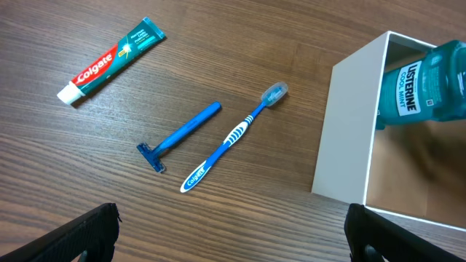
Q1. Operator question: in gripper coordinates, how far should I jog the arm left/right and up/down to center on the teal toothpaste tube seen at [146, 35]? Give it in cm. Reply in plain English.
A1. To center the teal toothpaste tube seen at [146, 35] on the tool axis, the gripper moves 10.9 centimetres to the left and 5.1 centimetres up.

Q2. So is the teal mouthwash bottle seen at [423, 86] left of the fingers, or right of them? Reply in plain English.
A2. For alignment with the teal mouthwash bottle seen at [423, 86], the direction of travel is right.

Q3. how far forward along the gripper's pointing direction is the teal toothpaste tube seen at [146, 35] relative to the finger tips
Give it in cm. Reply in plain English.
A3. Moving straight along its axis, the tool tip reaches the level of the teal toothpaste tube seen at [146, 35] after 24.8 centimetres.

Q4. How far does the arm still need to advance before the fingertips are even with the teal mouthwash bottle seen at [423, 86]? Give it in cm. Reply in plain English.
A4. For the fingertips to be even with the teal mouthwash bottle seen at [423, 86], the arm must advance 14.8 centimetres.

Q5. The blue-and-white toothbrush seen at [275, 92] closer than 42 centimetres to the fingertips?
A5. Yes.

